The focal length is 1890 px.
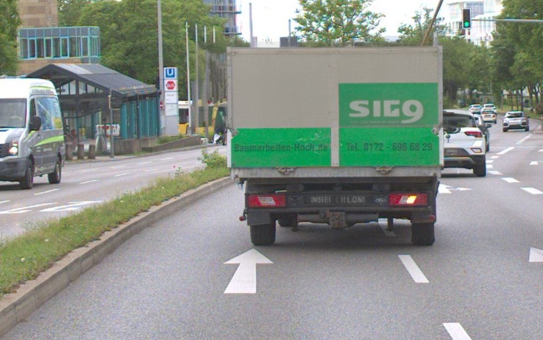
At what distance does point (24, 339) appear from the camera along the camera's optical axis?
12482mm

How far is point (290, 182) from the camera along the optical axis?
18926 millimetres

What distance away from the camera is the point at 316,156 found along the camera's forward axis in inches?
733

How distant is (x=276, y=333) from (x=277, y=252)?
22.8 feet

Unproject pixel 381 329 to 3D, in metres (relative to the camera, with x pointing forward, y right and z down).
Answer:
(12.90, 0.75, 1.08)

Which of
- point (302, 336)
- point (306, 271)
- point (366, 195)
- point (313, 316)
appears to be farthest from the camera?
point (366, 195)

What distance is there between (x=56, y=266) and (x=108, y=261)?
242 cm

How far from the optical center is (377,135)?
1857 centimetres

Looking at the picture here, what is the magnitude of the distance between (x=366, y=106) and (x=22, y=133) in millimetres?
25329

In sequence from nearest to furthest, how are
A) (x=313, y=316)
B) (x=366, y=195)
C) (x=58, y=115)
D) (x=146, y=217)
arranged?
(x=313, y=316) → (x=366, y=195) → (x=146, y=217) → (x=58, y=115)

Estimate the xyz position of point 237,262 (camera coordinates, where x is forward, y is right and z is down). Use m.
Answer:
(18.89, -0.34, 0.91)

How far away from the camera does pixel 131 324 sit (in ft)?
43.4

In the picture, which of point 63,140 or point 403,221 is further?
point 63,140

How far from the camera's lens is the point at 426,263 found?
18.2 metres

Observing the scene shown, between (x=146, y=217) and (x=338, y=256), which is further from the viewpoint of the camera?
(x=146, y=217)

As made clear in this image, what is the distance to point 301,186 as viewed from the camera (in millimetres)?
19122

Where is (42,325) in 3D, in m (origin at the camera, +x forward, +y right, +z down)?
(13.32, -1.61, 1.08)

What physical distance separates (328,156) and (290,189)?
4.54ft

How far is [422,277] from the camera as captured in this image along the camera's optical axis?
16.8 m

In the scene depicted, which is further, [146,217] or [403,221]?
[146,217]

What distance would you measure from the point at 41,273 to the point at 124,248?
4545mm

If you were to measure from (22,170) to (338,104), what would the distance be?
24.9 meters

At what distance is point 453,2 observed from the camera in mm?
18073
